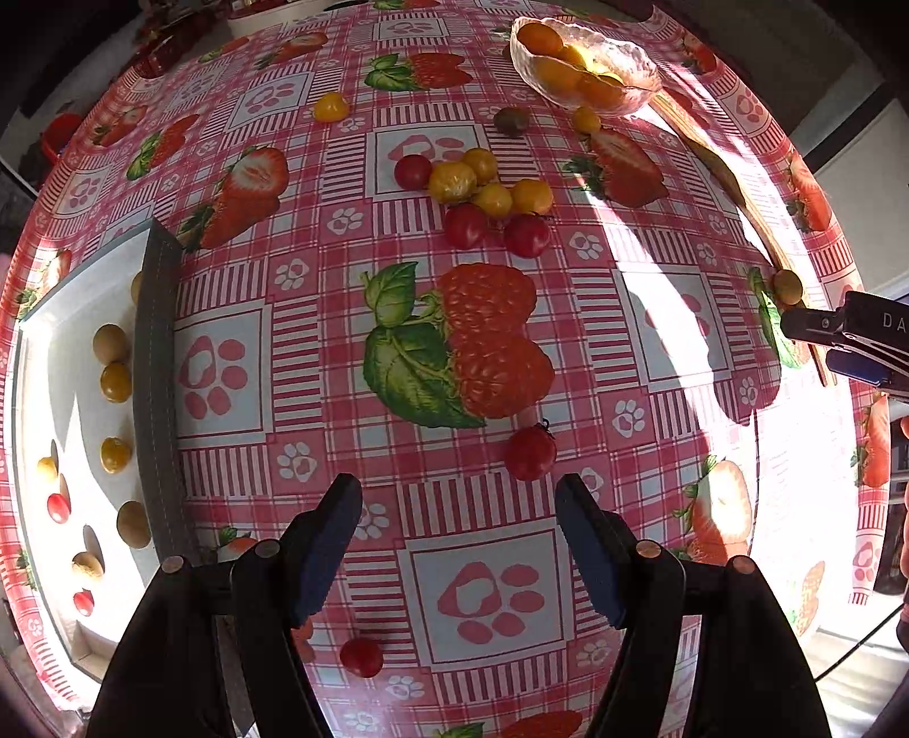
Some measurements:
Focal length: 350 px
Prompt: How much is the width of the round red cherry tomato at <532, 447>, in metres?
Response: Looks like 0.023m.

Prompt: how far the small round yellow cherry tomato at <333, 108> from the round red cherry tomato at <532, 447>
Answer in metres.
Response: It's about 0.240m.

Prompt: Which lies at the greater depth: the small round yellow cherry tomato at <333, 108> or the round red cherry tomato at <532, 447>?
Response: My answer is the small round yellow cherry tomato.

